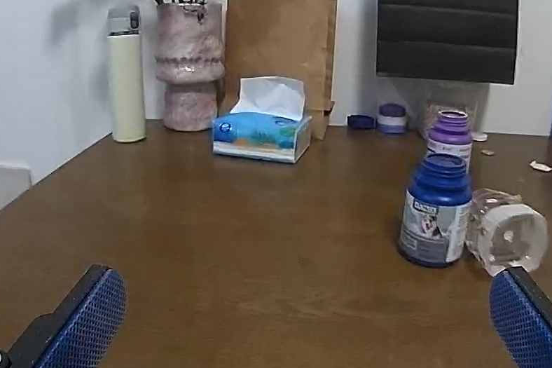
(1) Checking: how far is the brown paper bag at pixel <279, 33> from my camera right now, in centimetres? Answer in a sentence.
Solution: The distance from the camera to the brown paper bag at pixel <279, 33> is 76.0 centimetres.
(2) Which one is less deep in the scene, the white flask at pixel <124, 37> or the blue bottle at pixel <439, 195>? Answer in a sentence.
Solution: Between the white flask at pixel <124, 37> and the blue bottle at pixel <439, 195>, the lens is nearest to the blue bottle.
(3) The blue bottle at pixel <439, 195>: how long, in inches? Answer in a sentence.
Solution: In the real world, the longest dimension of the blue bottle at pixel <439, 195> is about 4.1 inches.
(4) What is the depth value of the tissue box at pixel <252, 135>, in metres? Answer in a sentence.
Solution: The distance between the lens and the tissue box at pixel <252, 135> is 0.634 metres.
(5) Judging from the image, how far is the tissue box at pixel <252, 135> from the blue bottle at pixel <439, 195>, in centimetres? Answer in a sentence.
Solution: The straight-line distance between the tissue box at pixel <252, 135> and the blue bottle at pixel <439, 195> is 33.6 centimetres.
